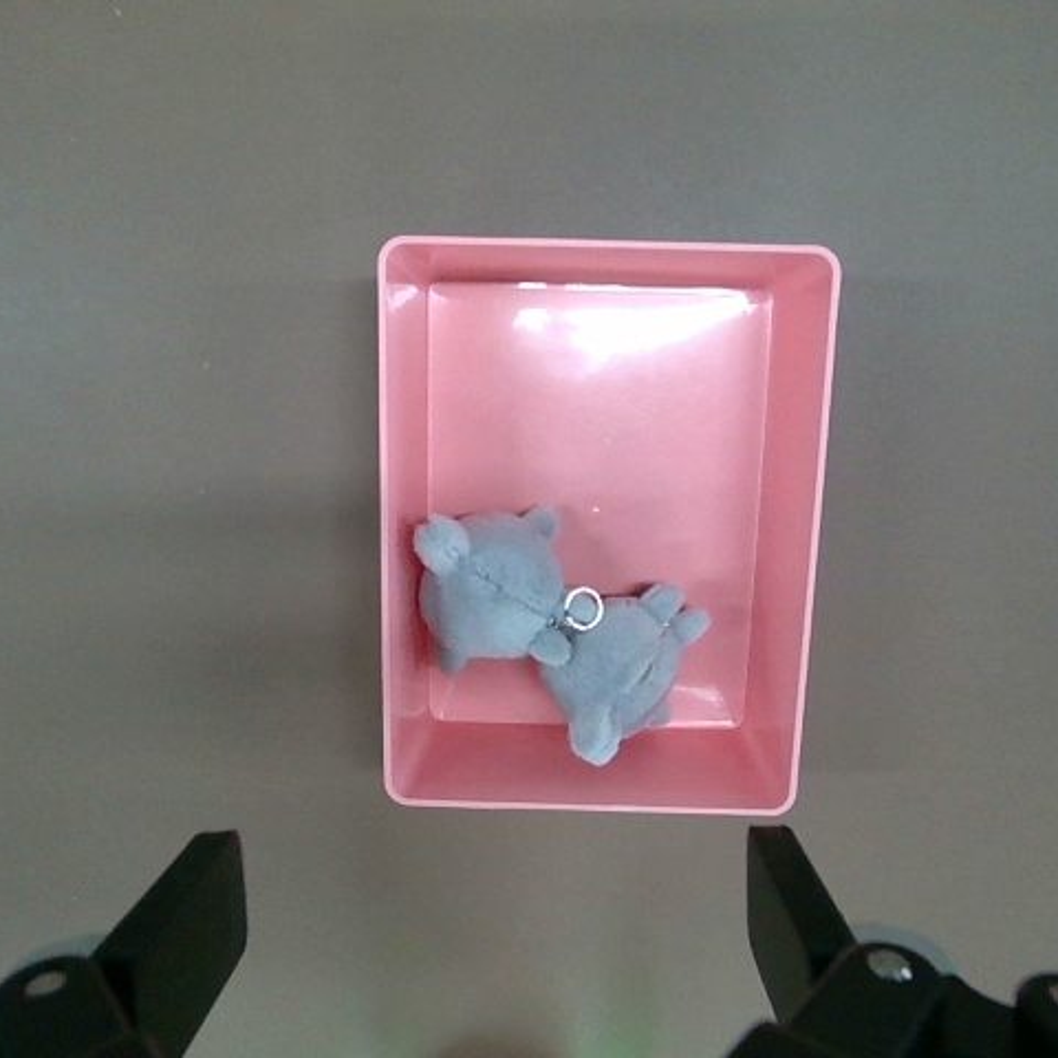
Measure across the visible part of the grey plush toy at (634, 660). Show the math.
True size ≈ 10.5 cm
Endpoints: (569, 722), (688, 611)
Size in the image = √((688 - 569)² + (722 - 611)²) = 163 px
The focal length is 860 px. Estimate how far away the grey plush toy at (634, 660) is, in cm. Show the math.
Depth = focal length · true size / size in the image = 860 · 10.5 / 163 = 55.4 cm
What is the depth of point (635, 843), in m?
0.608
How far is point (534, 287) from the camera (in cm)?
53.9
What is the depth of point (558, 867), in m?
0.613
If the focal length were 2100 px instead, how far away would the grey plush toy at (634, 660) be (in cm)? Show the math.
Depth = focal length · true size / size in the image = 2100 · 10.5 / 163 = 135.3 cm
